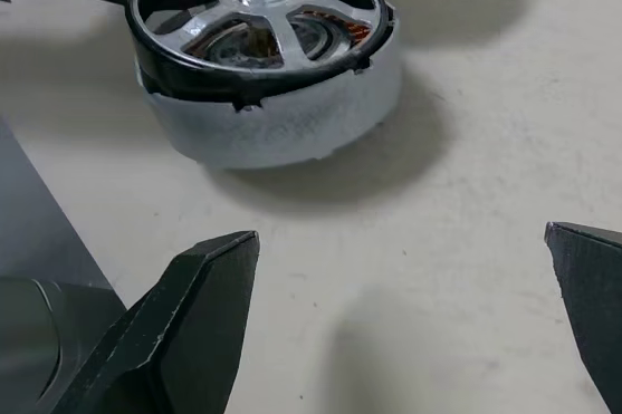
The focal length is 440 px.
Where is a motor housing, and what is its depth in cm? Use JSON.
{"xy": [274, 121], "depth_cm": 12.8}
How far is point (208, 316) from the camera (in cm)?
7.2
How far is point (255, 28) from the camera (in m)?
0.142
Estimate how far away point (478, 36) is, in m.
0.193
